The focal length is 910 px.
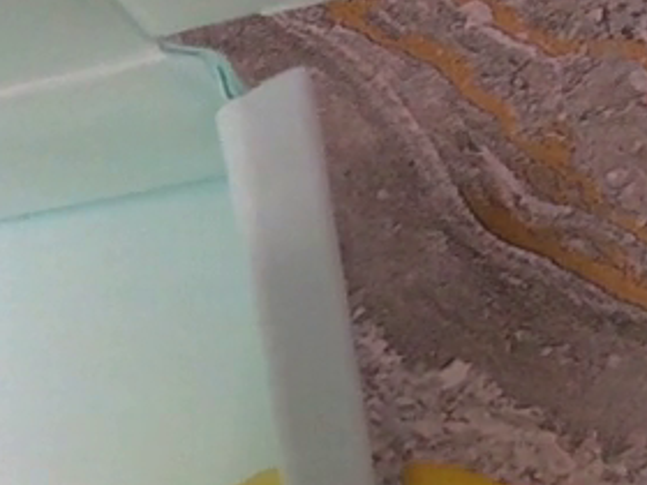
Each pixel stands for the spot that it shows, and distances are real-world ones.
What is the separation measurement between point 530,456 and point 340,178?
3.8 centimetres

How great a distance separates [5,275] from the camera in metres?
0.106

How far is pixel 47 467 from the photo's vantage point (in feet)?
0.344

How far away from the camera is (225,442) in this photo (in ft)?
0.337

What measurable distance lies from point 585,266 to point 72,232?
59 mm

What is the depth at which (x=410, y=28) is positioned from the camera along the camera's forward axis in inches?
4.12

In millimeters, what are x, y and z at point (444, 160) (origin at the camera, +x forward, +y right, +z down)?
(104, 14, -10)

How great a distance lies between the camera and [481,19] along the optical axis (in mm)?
104

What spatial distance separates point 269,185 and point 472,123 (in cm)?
4.5

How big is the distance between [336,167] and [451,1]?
0.078 feet

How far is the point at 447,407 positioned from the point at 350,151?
0.102 ft

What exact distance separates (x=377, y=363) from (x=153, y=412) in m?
0.026

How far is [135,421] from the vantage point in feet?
0.341

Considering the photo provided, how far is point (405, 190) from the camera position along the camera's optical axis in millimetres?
104

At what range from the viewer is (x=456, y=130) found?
10.4 cm

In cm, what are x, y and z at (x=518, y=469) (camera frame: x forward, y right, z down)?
(10.2, 2.2, 2.5)

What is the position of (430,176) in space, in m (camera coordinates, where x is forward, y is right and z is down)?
(0.104, 0.012, -0.008)

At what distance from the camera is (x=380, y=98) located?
0.105m
